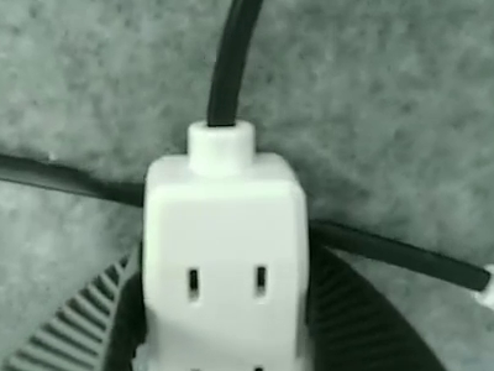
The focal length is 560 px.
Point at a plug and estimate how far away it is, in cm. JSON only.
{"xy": [225, 268], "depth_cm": 9.4}
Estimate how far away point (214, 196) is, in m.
0.092
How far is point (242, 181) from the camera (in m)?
0.093
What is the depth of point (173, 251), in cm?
9.4
